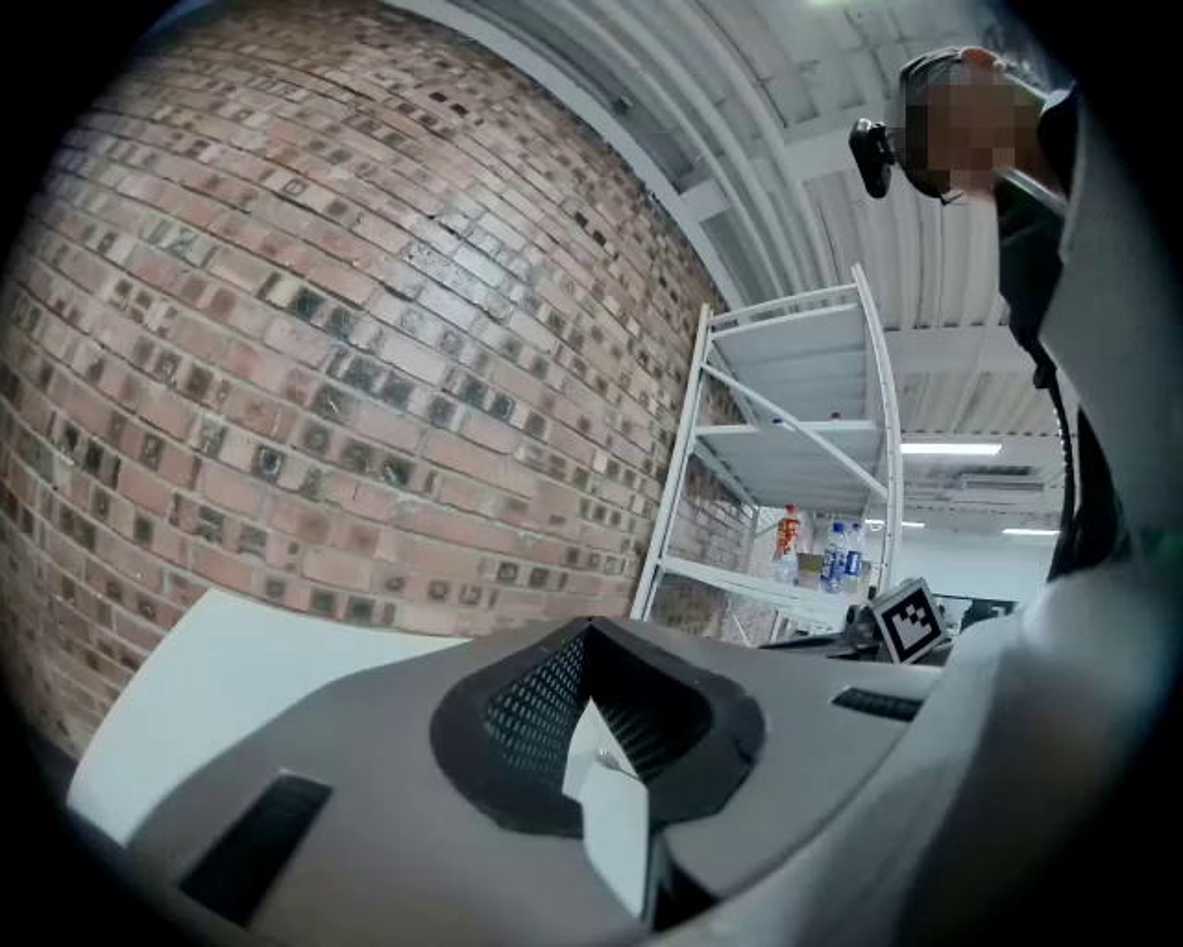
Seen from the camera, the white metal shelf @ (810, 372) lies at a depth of 0.94 m.
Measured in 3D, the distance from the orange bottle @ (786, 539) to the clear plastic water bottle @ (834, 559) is 0.18 m.
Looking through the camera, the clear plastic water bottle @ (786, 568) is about 0.63 m away.
